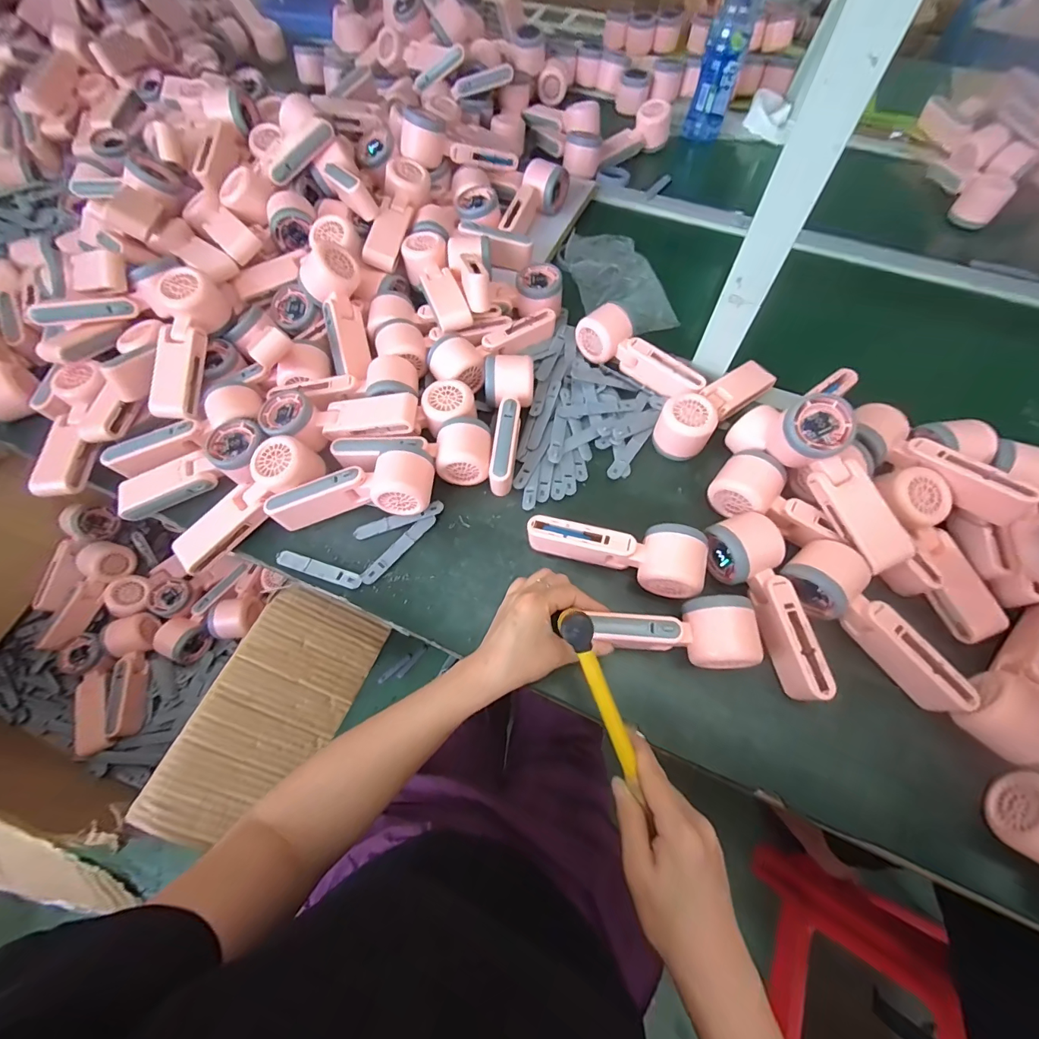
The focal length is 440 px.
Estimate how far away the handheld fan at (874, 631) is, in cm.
39.6
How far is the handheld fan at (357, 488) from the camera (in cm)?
45.2
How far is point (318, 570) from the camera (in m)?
0.444
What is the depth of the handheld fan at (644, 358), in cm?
53.0
